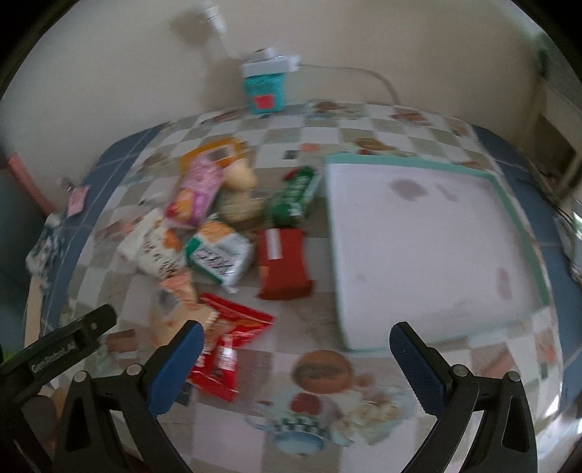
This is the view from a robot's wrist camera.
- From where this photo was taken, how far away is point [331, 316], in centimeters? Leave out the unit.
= 20.0
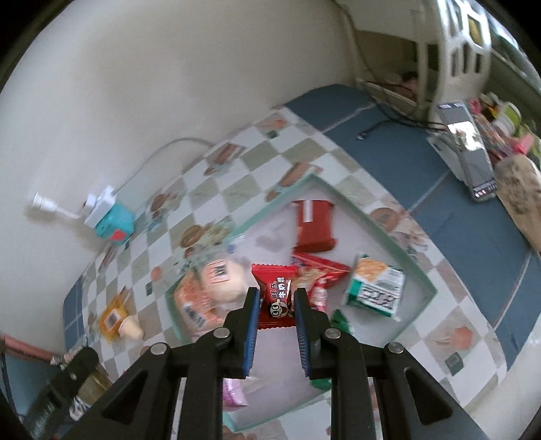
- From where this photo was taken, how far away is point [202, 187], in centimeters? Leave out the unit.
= 40.1
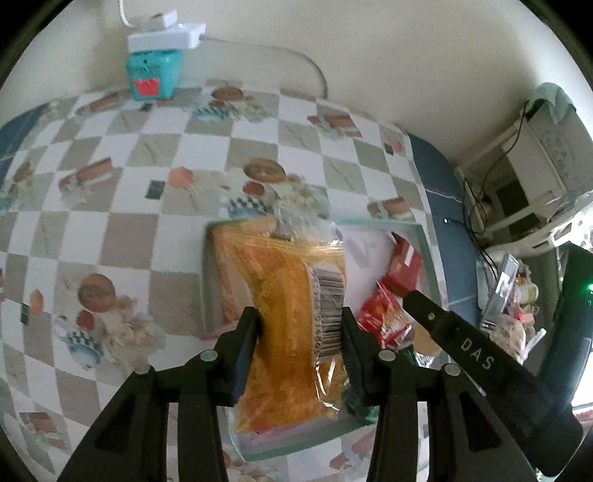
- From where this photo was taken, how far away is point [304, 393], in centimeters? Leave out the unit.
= 9.9
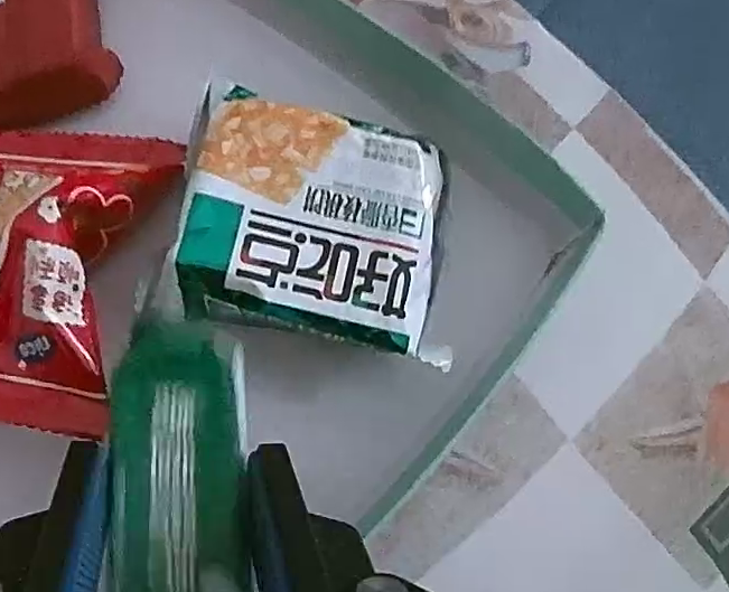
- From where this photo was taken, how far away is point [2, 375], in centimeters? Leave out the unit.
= 13.8
